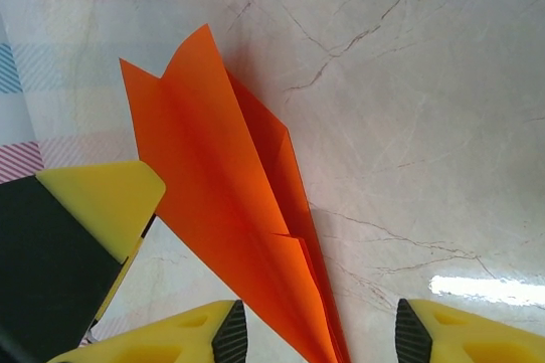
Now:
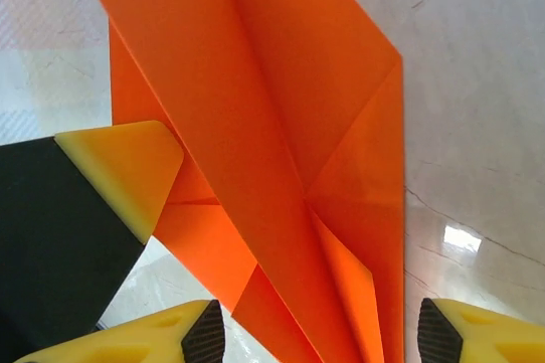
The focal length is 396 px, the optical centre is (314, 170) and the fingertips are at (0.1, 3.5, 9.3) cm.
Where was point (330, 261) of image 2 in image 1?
[277, 262]
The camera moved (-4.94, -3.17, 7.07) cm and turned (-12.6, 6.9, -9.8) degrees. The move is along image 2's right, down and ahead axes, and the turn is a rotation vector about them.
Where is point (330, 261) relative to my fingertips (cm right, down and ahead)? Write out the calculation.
In image 1: (277, 262)
Lens distortion: small
Corrected for the turn = (277, 262) rotated by (12.6, -6.9, 9.8) degrees = (222, 163)
Shift in x = 222 - 330 = -108 px
Pixels from centre = 222 - 314 = -92 px
Depth = (focal length * move right - pixels from centre * move ahead) / shift = (396 * (-4.94) - (-92) * 7.07) / (-108) = (-1956.24 - (-650.44)) / (-108) = -1305.8 / (-108) = 12.1 cm
Right of the camera = (x - centre x) * depth / focal length = (330 - 314) * 12.1 / 396 = 0.5 cm
Down from the camera = (y - centre y) * depth / focal length = (261 - 170) * 12.1 / 396 = 2.8 cm
From the fingertips = (right, down, depth) - fingertips = (0.5, 2.8, 12.1) - (0.1, 3.5, 9.3) = (0.4, -0.7, 2.8) cm
Between the fingers? no
